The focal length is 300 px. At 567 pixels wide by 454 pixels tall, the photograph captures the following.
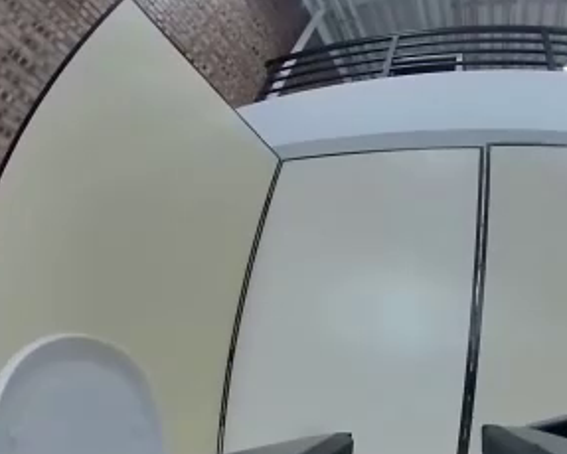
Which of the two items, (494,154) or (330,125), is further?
(330,125)

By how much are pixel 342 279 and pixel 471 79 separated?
1.859 m

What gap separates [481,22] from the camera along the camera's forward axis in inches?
136.09

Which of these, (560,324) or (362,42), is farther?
(362,42)

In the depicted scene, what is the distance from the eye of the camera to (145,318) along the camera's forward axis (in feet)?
2.954

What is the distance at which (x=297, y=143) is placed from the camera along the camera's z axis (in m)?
2.468

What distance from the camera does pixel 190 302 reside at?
40.60 inches

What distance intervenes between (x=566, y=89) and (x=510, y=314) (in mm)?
1874

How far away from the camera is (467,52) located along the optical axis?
220.3 centimetres

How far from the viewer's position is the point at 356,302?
3.011 ft

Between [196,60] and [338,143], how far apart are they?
1603 millimetres

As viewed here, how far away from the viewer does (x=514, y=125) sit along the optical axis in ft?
4.852

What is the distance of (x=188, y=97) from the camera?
40.81 inches

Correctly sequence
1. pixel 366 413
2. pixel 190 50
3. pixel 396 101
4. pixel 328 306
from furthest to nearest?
pixel 190 50, pixel 396 101, pixel 328 306, pixel 366 413

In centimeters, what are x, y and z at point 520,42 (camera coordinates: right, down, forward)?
(185.5, -180.7, 195.9)

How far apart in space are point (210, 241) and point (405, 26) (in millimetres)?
4625

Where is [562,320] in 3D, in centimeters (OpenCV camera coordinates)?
(70.5, 22.9, 51.7)

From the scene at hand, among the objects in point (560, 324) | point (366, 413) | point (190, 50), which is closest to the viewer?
point (560, 324)

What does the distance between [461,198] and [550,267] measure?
0.364 m

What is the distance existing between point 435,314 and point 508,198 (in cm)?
44.5

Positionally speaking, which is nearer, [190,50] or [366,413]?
[366,413]

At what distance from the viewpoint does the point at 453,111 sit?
69.99 inches

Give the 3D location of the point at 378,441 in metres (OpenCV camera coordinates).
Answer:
(0.223, 0.614, 0.697)
